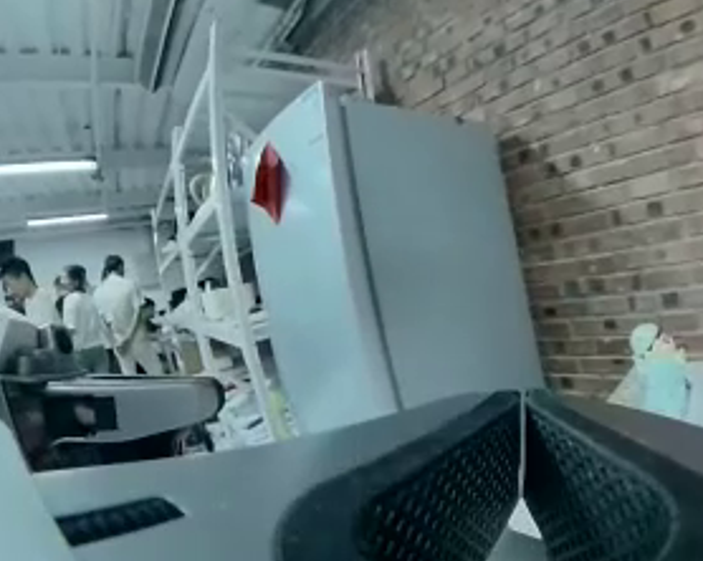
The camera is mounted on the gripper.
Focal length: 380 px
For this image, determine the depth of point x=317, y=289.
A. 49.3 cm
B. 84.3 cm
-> B
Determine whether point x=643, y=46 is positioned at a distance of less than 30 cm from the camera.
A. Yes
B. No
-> B
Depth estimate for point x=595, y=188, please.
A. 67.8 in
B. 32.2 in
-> B
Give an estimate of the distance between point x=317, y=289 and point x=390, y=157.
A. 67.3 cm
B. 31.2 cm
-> B
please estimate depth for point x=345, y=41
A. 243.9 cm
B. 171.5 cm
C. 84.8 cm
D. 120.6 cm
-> B
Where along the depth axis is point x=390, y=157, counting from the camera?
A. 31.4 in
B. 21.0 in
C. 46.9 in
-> A
